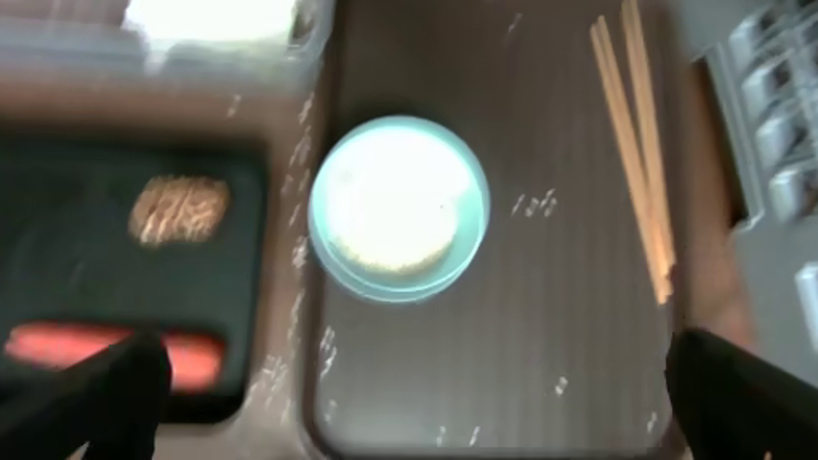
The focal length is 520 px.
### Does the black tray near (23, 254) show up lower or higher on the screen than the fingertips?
Higher.

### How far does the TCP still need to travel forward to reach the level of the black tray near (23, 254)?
224 mm.

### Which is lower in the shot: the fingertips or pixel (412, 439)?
Pixel (412, 439).

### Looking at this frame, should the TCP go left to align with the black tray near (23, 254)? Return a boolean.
True

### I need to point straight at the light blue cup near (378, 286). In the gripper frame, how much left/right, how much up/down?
Left 29 mm, down 160 mm.

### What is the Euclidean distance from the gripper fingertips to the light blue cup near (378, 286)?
275 mm.

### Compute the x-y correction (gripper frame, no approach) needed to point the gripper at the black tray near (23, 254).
Left 275 mm, down 136 mm.

